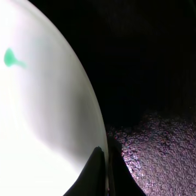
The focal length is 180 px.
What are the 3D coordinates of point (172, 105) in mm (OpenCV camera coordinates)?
(50, 5, 117)

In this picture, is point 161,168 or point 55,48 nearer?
point 55,48

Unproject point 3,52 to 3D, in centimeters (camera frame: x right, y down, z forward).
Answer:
(-5.8, -2.8, 11.0)

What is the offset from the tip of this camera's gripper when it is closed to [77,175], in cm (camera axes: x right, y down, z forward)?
(-1.6, 1.4, 1.7)

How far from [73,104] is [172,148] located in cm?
7.5

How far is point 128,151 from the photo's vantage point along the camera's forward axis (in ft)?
0.416

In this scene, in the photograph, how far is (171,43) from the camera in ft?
0.366

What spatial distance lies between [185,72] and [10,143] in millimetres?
126

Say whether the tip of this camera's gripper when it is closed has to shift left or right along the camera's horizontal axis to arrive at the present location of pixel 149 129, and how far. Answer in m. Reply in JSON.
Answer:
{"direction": "right", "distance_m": 0.033}

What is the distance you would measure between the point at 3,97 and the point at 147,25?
4.12 inches

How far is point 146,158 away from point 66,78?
0.260 ft

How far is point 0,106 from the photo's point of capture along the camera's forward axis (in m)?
0.118

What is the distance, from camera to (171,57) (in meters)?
0.113

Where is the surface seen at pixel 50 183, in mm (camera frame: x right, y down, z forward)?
(-31, 57, 118)

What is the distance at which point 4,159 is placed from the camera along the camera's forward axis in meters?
0.126

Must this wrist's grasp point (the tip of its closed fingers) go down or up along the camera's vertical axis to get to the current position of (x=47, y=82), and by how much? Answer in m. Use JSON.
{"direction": "up", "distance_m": 0.044}

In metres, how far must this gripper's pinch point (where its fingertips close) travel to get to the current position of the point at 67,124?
0.030

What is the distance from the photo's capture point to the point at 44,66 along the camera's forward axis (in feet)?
0.346

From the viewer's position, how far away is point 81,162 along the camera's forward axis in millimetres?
109

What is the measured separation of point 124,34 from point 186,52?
0.042m

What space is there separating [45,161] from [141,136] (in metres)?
0.066

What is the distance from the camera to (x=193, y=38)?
0.357 ft

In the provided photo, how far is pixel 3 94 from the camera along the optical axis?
116 millimetres
